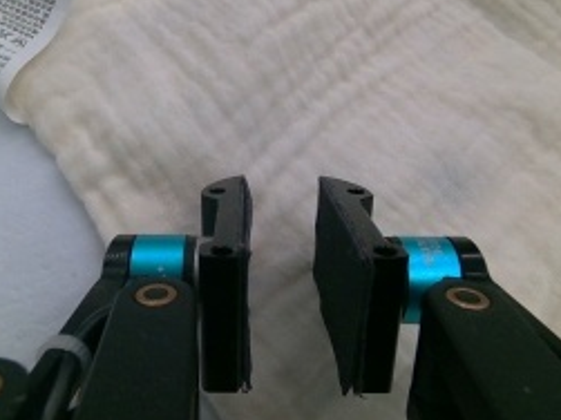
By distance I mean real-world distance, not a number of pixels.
(1) Estimate the distance that separates pixel (542, 141) and pixel (130, 289).
Solution: Somewhere around 12.1 centimetres.
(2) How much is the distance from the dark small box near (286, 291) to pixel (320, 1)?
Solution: I don't see a dark small box.
(3) I want to know how far the white care label is from the camera.
Solution: 13.3 centimetres, roughly.
